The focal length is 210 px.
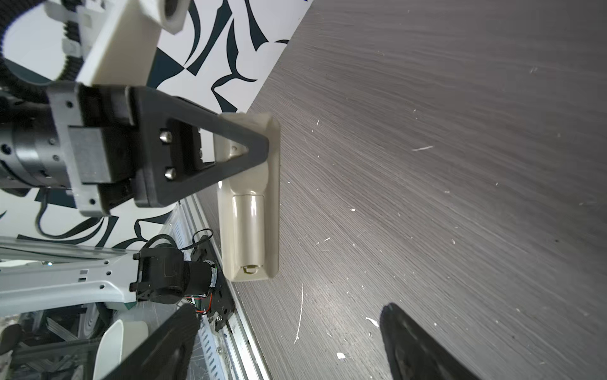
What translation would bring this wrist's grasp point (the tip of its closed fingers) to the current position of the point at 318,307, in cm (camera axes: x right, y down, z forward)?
(4.2, 10.5, 21.2)

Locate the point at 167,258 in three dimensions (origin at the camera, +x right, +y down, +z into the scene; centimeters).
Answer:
(-21.4, 10.8, 37.2)

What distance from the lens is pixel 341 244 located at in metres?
0.310

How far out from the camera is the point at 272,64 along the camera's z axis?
2.028 feet

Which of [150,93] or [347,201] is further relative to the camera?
[347,201]

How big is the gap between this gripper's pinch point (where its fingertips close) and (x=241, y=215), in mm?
86

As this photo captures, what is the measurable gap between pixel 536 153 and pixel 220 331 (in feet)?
1.690

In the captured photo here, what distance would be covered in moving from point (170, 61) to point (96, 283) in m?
0.454

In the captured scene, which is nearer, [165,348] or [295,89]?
[165,348]

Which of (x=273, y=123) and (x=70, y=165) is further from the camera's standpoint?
(x=273, y=123)

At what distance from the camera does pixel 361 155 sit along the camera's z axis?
1.079 feet

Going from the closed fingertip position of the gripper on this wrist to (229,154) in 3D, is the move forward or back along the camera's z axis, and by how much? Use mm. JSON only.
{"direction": "forward", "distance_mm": 57}

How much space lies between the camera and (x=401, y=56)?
1.089ft

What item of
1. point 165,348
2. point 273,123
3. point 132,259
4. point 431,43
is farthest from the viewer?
point 132,259

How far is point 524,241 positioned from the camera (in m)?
0.200

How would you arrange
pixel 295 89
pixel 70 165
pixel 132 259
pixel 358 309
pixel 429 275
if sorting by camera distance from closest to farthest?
pixel 70 165, pixel 429 275, pixel 358 309, pixel 132 259, pixel 295 89

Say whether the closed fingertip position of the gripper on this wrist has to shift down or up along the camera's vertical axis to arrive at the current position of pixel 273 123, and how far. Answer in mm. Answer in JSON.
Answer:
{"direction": "up", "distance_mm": 97}

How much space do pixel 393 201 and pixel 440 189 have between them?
0.054 m

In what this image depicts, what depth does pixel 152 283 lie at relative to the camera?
1.146ft

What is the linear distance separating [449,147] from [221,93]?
54.9cm

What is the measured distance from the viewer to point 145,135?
0.123 metres

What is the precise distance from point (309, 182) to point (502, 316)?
0.899 ft

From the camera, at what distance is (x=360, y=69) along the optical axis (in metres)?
0.375

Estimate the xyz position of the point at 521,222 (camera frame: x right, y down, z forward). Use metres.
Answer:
(0.224, 0.027, 0.205)

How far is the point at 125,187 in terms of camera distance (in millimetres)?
134

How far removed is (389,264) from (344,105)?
25.5 centimetres

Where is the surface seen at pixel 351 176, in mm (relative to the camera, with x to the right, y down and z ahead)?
(95, -22, 330)
